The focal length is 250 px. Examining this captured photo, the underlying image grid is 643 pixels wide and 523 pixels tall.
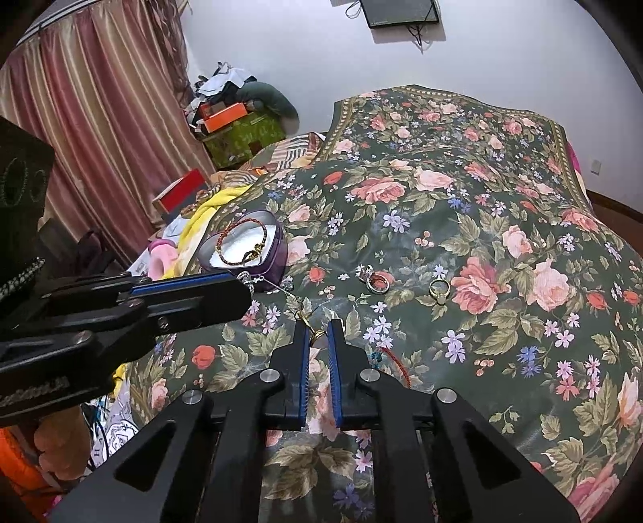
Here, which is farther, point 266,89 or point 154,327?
point 266,89

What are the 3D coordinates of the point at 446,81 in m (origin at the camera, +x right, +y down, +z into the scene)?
(0.737, -1.025, 0.941)

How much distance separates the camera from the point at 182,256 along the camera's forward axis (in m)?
0.412

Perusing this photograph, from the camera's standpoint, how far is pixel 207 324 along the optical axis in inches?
3.66

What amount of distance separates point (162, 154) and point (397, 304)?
1.898 meters

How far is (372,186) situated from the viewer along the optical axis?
282mm

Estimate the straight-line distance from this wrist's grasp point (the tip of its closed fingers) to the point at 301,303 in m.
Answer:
0.093

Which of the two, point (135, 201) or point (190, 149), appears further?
point (190, 149)

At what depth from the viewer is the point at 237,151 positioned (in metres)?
1.500

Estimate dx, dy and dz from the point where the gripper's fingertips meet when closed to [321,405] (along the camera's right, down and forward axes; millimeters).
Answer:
(4, 61, 25)

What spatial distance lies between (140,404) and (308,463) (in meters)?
0.205

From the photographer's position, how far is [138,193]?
1.373m

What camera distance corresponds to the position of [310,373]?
175 mm

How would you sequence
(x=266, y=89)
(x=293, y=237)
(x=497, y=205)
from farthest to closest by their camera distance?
(x=266, y=89) > (x=293, y=237) > (x=497, y=205)

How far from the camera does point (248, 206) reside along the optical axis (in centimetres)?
36.5

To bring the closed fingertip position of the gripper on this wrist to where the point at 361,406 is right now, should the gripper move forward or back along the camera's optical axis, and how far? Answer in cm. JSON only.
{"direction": "back", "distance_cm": 6.1}

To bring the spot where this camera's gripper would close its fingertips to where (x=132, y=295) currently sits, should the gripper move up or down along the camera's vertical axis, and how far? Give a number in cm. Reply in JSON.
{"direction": "up", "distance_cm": 2.5}

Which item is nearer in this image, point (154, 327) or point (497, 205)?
point (154, 327)

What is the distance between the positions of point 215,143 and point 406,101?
139.2 cm

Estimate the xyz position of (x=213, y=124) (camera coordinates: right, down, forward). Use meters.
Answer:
(-0.632, -0.902, 1.307)

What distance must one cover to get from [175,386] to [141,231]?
1652 millimetres

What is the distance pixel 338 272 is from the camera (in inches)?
9.54

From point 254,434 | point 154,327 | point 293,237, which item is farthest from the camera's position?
point 293,237

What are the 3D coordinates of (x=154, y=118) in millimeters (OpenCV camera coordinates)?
(-1163, -1081, 1297)

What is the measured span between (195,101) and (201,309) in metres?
2.094

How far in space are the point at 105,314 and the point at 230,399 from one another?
0.167 ft

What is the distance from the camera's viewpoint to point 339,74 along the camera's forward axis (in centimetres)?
120.4
